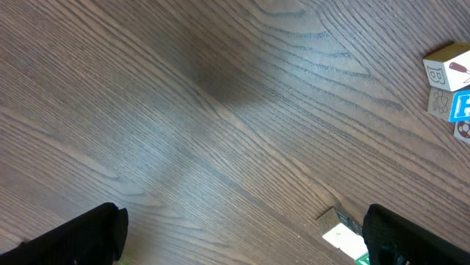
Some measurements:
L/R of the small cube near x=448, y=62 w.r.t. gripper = right
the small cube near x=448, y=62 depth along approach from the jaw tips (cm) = 14.2
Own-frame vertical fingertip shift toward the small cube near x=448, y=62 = up
